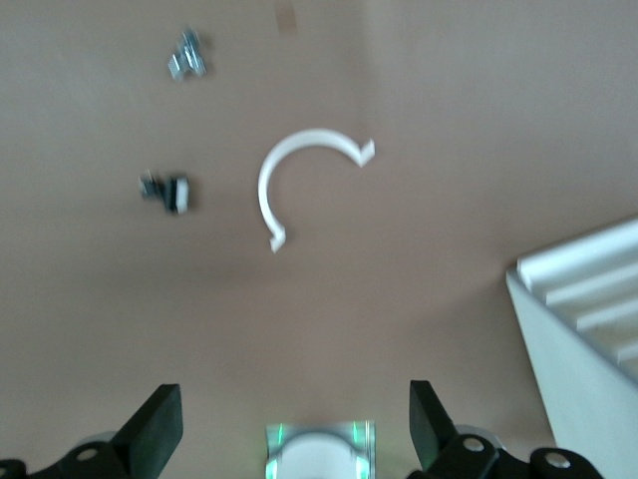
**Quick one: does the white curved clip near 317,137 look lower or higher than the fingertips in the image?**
higher

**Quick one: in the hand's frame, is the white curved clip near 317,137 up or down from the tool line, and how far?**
0.173 metres up

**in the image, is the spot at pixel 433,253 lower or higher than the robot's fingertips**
higher

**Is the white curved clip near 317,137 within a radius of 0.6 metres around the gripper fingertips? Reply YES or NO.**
YES

